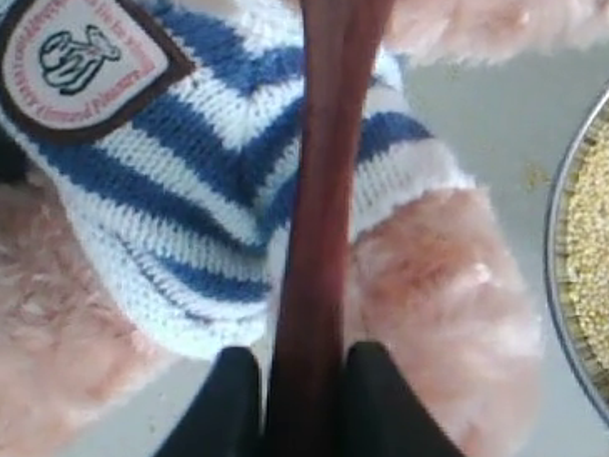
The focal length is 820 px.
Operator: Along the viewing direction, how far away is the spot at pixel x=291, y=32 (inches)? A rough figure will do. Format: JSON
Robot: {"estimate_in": 6}
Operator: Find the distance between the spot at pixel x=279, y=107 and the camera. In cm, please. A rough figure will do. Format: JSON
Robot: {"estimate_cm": 15}
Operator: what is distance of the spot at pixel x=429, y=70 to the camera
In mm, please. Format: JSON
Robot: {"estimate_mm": 301}
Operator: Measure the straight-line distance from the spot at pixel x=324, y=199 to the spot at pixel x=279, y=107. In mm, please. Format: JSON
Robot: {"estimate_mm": 49}
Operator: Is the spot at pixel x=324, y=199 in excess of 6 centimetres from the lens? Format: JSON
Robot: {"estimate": true}
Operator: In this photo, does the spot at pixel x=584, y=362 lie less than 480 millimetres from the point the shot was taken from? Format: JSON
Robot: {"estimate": true}
